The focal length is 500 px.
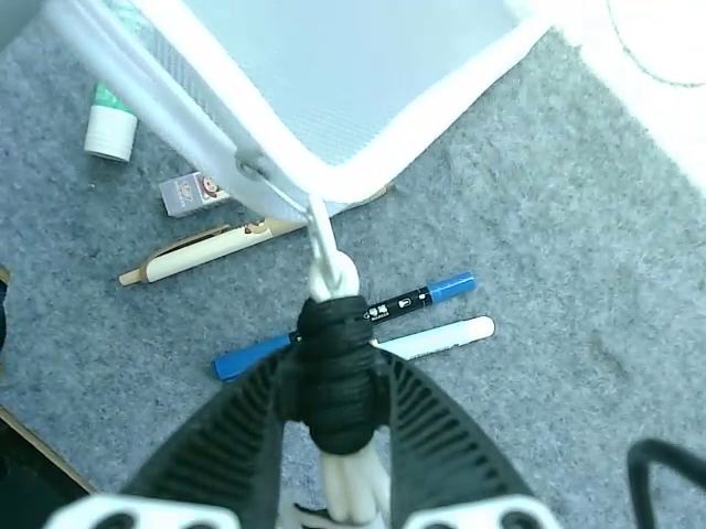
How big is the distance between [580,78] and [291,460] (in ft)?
0.851

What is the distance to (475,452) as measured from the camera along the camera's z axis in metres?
0.090

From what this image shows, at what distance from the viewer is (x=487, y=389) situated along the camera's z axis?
270 millimetres

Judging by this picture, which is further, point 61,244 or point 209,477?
point 61,244

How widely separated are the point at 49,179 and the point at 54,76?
5.1 cm

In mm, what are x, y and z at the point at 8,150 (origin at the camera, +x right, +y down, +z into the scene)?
(-177, -57, 246)

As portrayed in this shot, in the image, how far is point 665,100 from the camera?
0.925 feet

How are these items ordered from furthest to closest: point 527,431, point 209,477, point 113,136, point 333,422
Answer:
point 527,431 > point 113,136 > point 333,422 > point 209,477

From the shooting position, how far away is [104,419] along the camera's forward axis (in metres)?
0.251

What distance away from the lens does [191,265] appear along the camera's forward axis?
0.815ft

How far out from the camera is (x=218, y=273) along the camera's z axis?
0.256 m

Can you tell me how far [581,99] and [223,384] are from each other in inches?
9.76

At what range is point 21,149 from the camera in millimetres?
247

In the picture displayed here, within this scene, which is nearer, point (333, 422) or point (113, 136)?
point (333, 422)

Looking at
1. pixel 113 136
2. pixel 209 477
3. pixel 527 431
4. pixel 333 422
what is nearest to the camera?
pixel 209 477

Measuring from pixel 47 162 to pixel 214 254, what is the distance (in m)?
0.094

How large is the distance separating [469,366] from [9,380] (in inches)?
9.21

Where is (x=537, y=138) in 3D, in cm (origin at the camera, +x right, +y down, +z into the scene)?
(9.4, -7.0, 27.4)

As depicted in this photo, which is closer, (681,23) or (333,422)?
(333,422)

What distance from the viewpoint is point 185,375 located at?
0.255m

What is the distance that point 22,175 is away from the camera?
247 mm

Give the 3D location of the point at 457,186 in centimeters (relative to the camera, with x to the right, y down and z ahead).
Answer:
(4.9, -4.3, 26.9)

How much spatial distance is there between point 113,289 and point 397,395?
19.7cm
